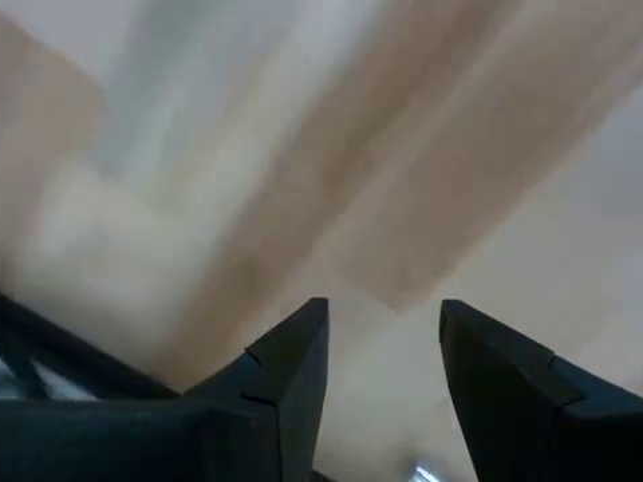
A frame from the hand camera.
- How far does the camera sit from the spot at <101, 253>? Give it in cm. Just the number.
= 17.8
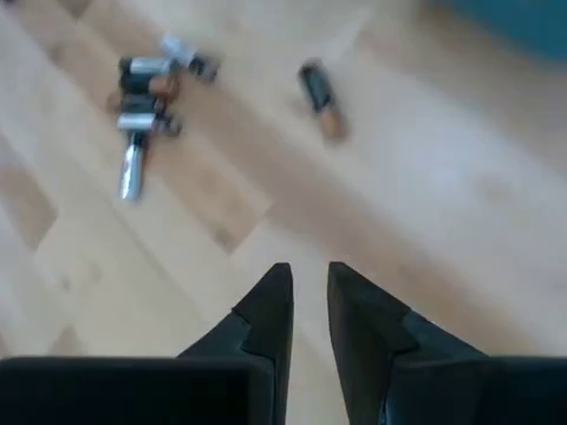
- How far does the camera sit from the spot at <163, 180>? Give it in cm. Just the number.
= 27.8
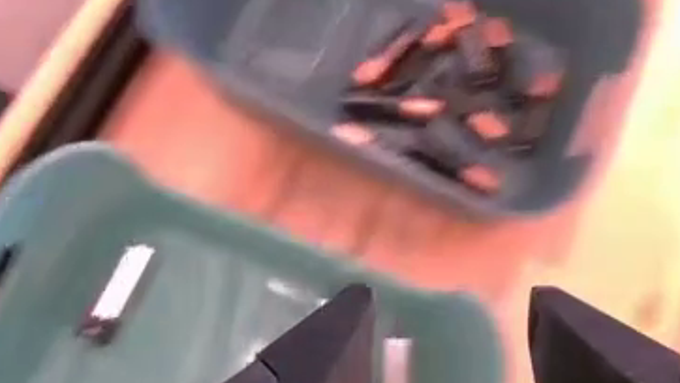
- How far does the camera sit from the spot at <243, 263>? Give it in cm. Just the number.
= 30.7
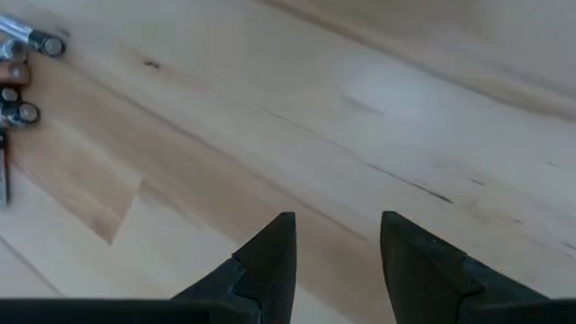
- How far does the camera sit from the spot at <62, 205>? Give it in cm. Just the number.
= 21.9
